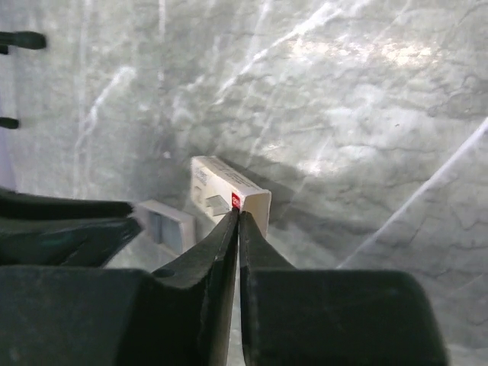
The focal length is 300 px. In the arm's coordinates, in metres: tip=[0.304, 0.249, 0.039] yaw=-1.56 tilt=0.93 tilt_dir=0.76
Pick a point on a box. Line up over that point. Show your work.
Box: at (221, 188)
Spot straight below the gripper: (270, 206)
Gap right in the image: about -0.012 m
Gap up in the image: about 0.013 m
Image right, in the arm's axes = (cos(yaw), sin(yaw)) = (cos(-1.56), sin(-1.56)) = (0.011, -1.000)
Image up, in the arm's axes = (-sin(yaw), cos(yaw)) = (1.000, 0.011)
Move = gap right * image right + gap up * image up = -0.012 * (0.011, -1.000) + 0.013 * (1.000, 0.011) = (0.013, 0.012) m
Target = tip + move = (0.304, 0.249) + (0.013, 0.012) = (0.317, 0.261) m
Distance to move = sqrt(0.013^2 + 0.012^2) = 0.018 m
Lined up before the move (within 0.02 m)? 0.018 < 0.02, so yes
